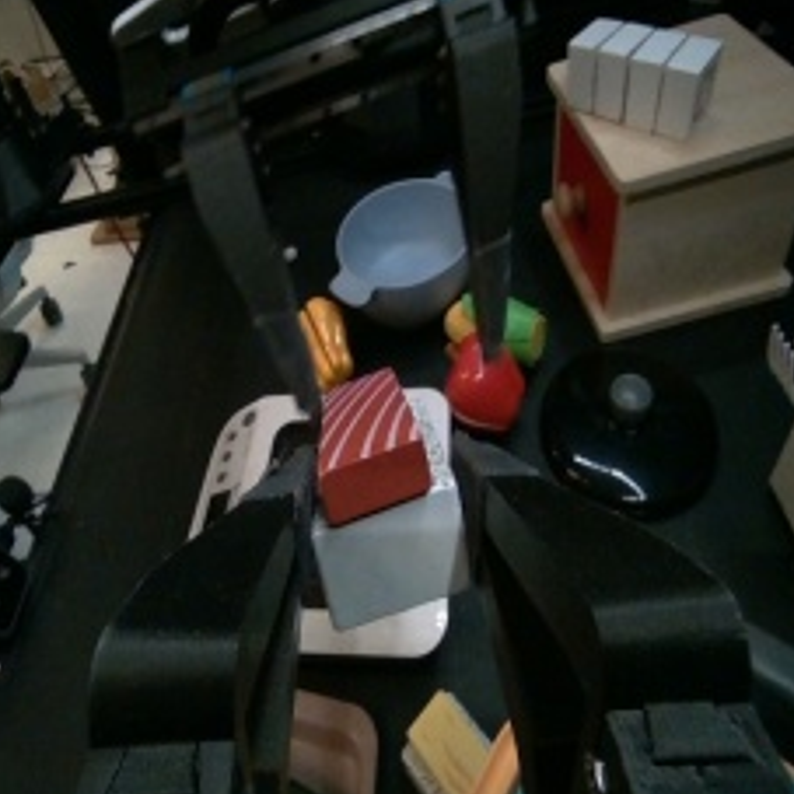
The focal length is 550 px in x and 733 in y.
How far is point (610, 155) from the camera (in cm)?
37.4
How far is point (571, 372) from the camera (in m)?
0.397
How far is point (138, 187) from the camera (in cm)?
69.4
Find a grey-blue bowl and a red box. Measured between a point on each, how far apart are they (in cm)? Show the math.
Grey-blue bowl: pixel (397, 253), depth ≈ 50.0 cm
Red box: pixel (697, 183), depth ≈ 36.5 cm
Offset in the image plane ≈ 19.3 cm
Depth offset = 50.0 - 36.5 = 13.5 cm
Total distance = √(offset in the image plane² + depth offset²) = √(19.3² + 13.5²) = 23.6 cm
